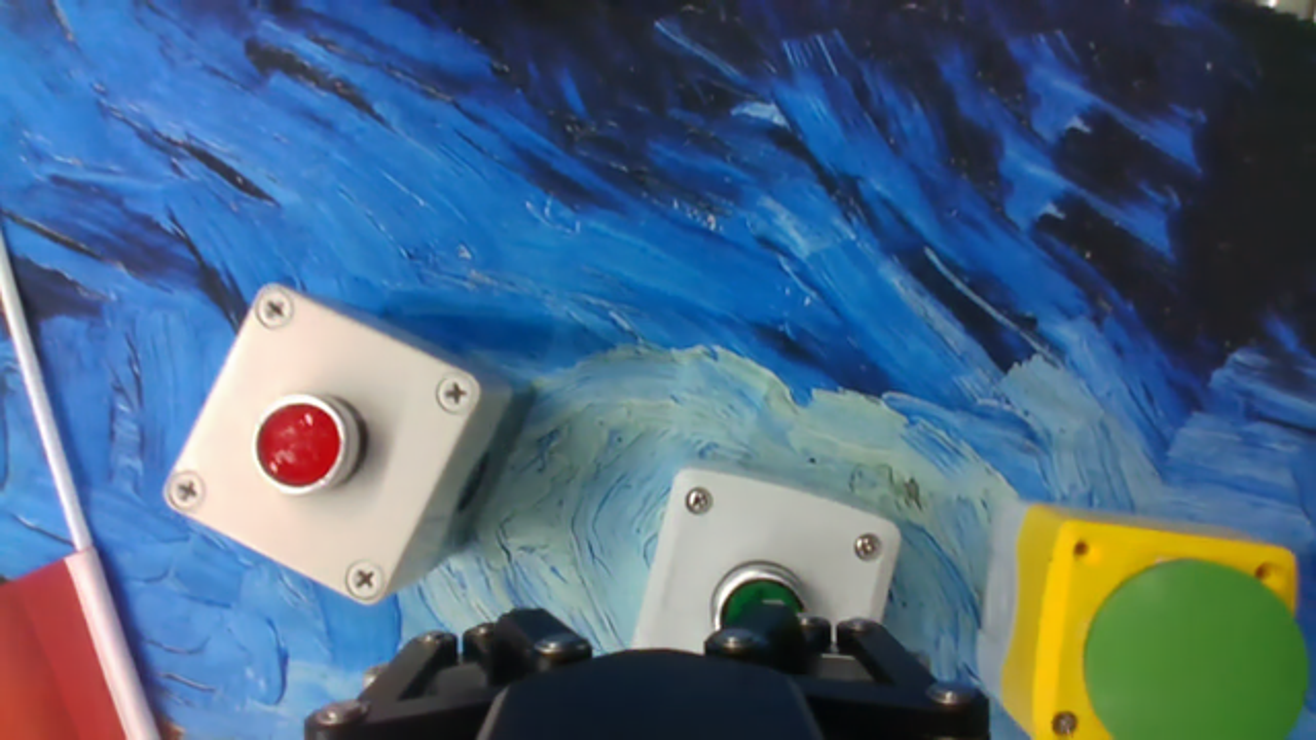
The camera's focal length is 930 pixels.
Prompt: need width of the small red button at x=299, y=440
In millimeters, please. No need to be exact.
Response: Roughly 24 mm.

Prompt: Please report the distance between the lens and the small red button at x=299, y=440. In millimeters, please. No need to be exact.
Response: Approximately 263 mm.

